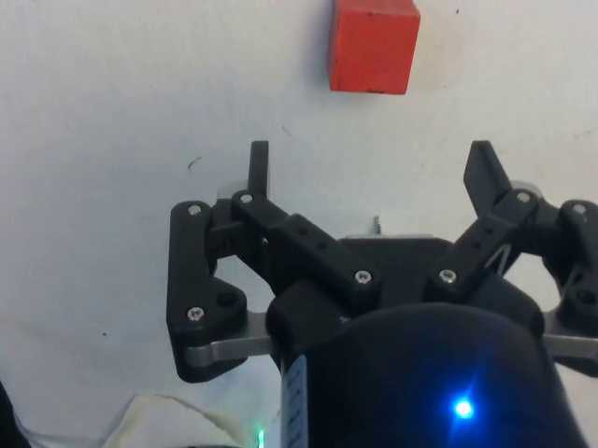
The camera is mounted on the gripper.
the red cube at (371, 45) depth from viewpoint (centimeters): 34.4
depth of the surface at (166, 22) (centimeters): 38.5
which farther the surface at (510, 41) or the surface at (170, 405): surface at (170, 405)
